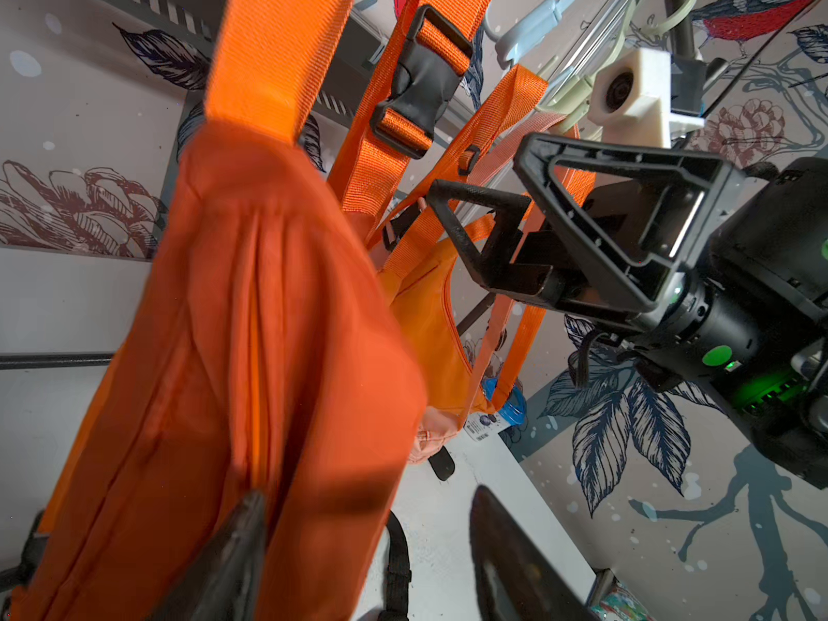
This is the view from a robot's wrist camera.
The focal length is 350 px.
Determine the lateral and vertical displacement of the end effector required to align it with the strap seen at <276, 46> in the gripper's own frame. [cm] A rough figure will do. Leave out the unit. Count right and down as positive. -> [-4, -11]
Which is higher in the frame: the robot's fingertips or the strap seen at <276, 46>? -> the strap seen at <276, 46>
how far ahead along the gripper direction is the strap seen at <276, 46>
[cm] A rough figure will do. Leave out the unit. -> 11
